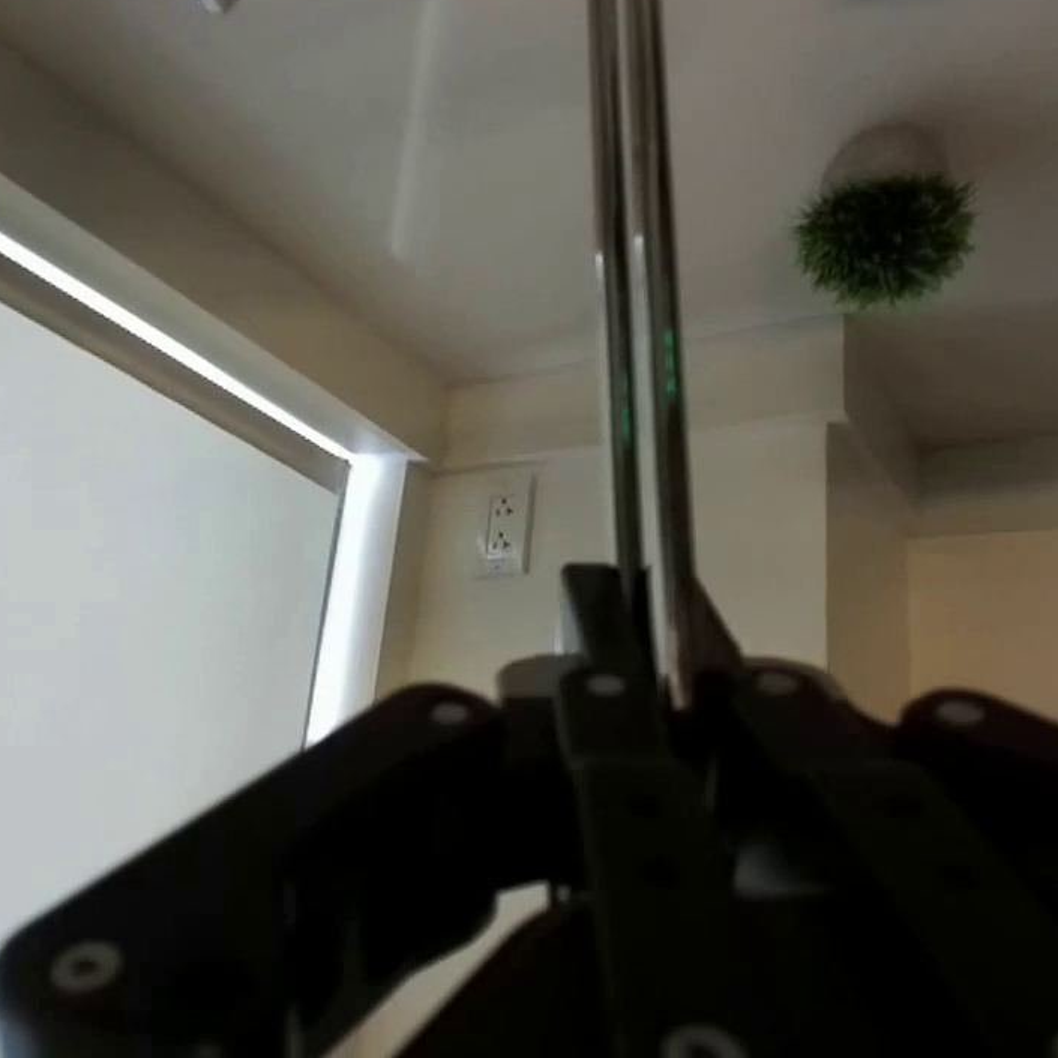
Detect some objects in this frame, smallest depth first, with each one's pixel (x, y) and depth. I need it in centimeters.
- green potted plant: [889, 225], 75.7 cm
- white electrical outlet: [503, 539], 114.4 cm

